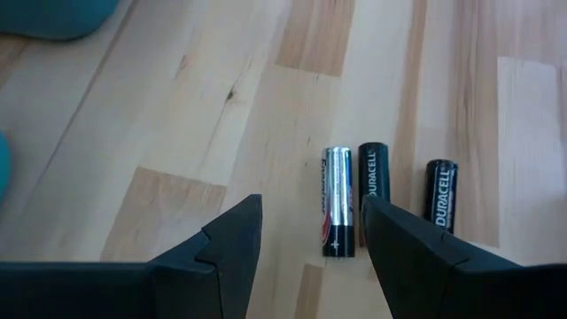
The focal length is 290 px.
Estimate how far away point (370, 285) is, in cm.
12.4
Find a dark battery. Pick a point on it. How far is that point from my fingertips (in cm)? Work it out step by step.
Where the fingertips would meet: at (312, 213), depth ≈ 11.0 cm
Dark battery: at (373, 165), depth ≈ 12.9 cm
Forward = object depth - fingertip depth = 12.9 - 11.0 = 1.9 cm
Right of the fingertips ≈ 2.9 cm
Down from the fingertips ≈ -1.8 cm
Straight-line distance = sqrt(forward^2 + right^2 + down^2) = sqrt(1.9^2 + 2.9^2 + (-1.8)^2) = 3.9 cm
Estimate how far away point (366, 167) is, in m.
0.130
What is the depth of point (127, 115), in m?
0.149
